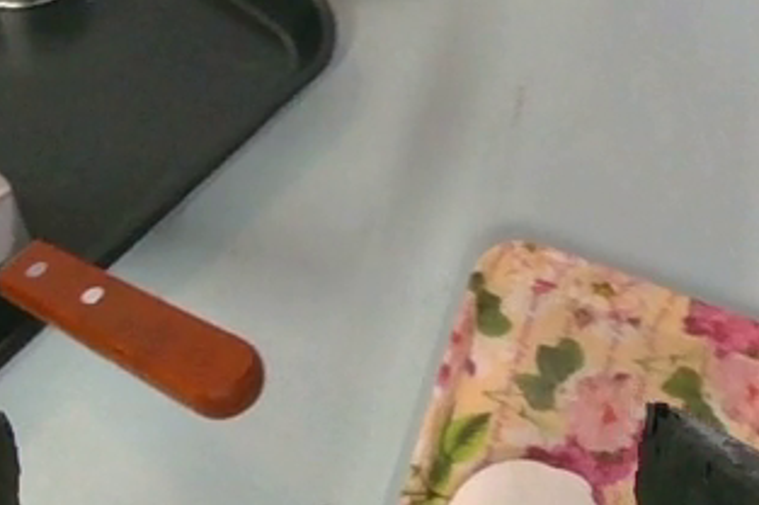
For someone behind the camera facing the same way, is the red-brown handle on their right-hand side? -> No
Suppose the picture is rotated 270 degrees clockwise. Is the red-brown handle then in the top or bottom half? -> Bottom
